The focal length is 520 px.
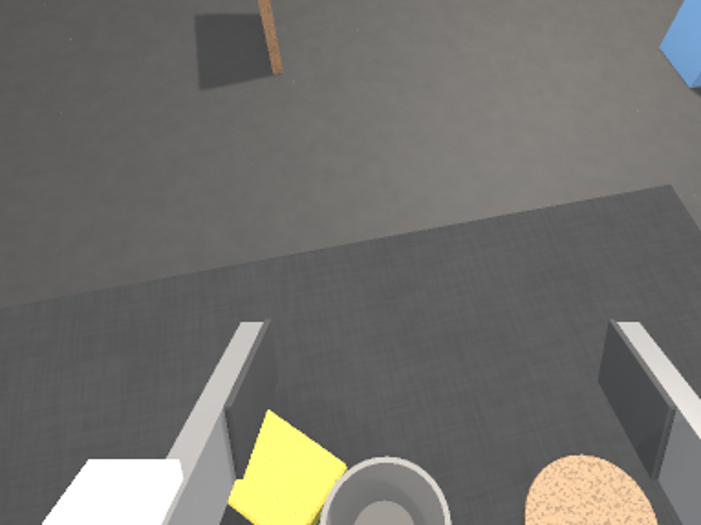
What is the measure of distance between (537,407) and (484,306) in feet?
0.289

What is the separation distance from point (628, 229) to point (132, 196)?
4.789 ft

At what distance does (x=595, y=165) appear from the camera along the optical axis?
158.8cm

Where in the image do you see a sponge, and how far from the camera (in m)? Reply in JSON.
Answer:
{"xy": [286, 483], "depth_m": 0.329}

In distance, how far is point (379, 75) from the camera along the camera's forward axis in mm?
1832

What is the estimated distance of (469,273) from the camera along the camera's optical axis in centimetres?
43.6

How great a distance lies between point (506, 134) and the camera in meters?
1.669

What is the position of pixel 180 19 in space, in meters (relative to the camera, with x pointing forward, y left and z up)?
(2.024, 0.630, 0.917)

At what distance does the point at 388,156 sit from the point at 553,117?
1.931 ft

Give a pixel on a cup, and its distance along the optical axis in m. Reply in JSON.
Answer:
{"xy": [385, 524], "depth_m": 0.342}

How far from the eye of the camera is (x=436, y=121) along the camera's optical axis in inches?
67.32

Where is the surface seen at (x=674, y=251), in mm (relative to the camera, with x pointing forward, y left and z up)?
(436, -288, 10)

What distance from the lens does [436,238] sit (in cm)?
45.5

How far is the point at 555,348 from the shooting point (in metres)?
0.398

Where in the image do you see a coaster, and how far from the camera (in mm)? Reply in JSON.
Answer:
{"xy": [590, 524], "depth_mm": 332}

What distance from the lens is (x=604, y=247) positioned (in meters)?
0.442
